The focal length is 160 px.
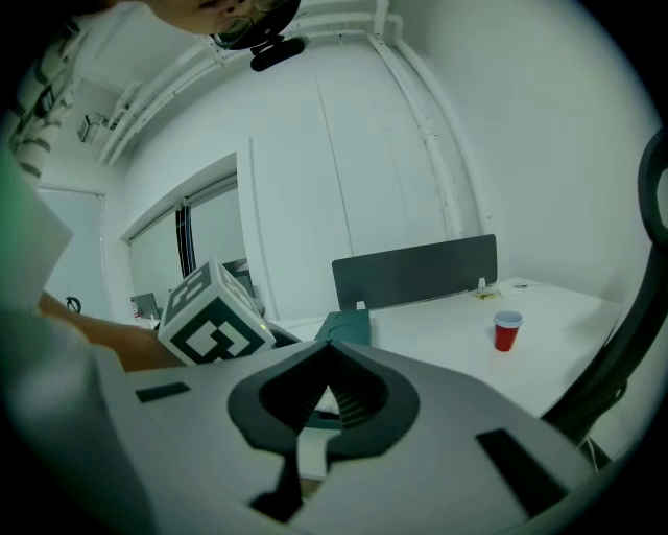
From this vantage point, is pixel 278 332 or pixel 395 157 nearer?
pixel 278 332

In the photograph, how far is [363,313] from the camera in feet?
1.72

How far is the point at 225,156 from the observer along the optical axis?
772 mm

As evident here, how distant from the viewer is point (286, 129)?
739mm

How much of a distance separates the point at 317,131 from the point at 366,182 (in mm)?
421

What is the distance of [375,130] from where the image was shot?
27.35 inches

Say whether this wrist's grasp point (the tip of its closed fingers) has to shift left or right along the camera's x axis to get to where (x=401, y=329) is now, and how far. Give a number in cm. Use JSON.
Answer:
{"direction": "right", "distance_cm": 23.7}

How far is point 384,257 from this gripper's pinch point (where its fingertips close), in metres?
0.58

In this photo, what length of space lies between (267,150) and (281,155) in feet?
0.33

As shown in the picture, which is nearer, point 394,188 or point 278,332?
point 278,332

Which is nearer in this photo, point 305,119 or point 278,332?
point 278,332

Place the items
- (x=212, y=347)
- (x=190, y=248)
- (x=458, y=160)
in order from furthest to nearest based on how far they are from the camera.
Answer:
(x=190, y=248) > (x=458, y=160) > (x=212, y=347)

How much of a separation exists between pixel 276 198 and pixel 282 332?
2.555 feet

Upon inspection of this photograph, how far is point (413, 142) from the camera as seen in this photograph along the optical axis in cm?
68.1

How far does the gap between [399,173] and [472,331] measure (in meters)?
0.76

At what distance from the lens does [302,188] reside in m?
0.76

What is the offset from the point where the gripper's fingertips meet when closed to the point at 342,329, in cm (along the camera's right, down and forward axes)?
(3.4, 13.4, 33.3)

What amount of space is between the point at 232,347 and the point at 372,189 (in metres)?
0.82

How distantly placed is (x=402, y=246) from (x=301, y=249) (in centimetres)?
51.1

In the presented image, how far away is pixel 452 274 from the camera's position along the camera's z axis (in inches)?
24.27

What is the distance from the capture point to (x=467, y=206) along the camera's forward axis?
68.6cm

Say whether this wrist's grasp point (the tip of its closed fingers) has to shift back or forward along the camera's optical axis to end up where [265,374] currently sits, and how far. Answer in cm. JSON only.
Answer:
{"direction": "back", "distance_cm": 5.1}

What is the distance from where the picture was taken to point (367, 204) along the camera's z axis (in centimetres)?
74.1

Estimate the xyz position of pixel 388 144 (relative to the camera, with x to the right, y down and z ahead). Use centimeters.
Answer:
(29.6, -64.7, 69.7)

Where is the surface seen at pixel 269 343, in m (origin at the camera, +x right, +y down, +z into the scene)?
(-0.050, 0.062, 0.112)

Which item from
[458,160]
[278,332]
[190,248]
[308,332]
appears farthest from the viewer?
[190,248]

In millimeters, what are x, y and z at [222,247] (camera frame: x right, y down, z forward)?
(-823, -137, 1029)
